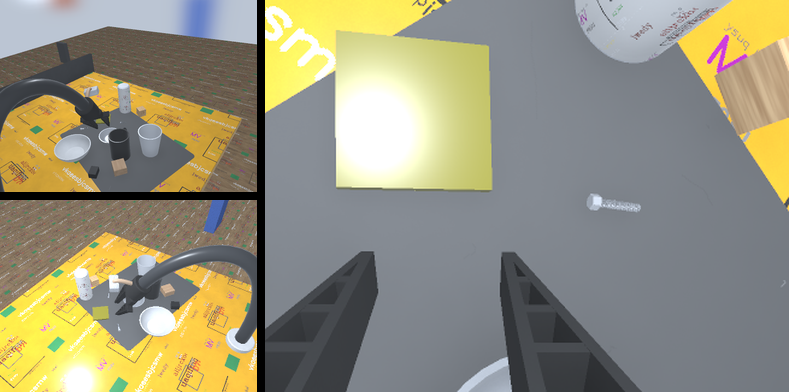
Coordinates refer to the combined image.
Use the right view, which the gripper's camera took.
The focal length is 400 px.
what depth is the tile at [412, 114] at
Give it in cm. Answer in a sentence. -> The tile at [412, 114] sits 15.9 centimeters from the camera.
what depth is the bolt at [599, 202] at
Give it in cm. Answer in a sentence. -> The bolt at [599, 202] sits 17.3 centimeters from the camera.
what depth is the cube at [785, 79] at
Give it in cm. Answer in a sentence. -> The cube at [785, 79] sits 17.0 centimeters from the camera.
How far is the cube at [785, 79] displaced vertically from the end effector's aim, in the end effector frame? Give it in cm. Answer in a sentence. -> On the wrist cam picture, the cube at [785, 79] is away from where the fingers aim, vertically, by 6.4 centimeters up.
Which way, and how far, should the hand shift sideways to be centered on the cube at [785, 79]? Give it in cm. Answer in a sentence. -> The lateral offset of the cube at [785, 79] from the gripper fingertips is 14.7 centimeters right.
to reach the tile at [412, 114] do the jaws go right? -> Nope
Move the end effector until it points at the bolt at [599, 202] — how far in each direction, sideways and vertical? Give it in cm. Answer in a sentence. -> To line the gripper up with the bolt at [599, 202], it should move 6.8 centimeters right and 1.5 centimeters up.
